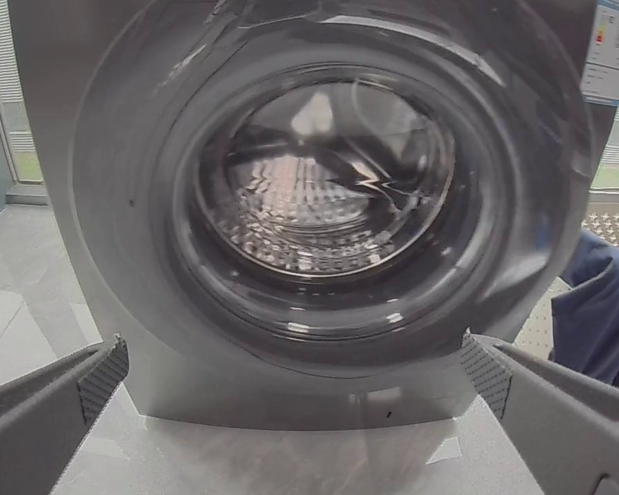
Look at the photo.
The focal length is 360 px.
**the depth at the point at (370, 306)? In inches, please. Leave out the unit.**
17.0

**The point at (613, 156) nearer to the lens than the point at (593, 53)?**
nope

**Which one's nearer, the point at (416, 104) or the point at (250, 3)?**
point at (250, 3)

**Tell me the distance from the viewpoint to the point at (133, 75). In inches, please. Leave out the unit.**
8.4

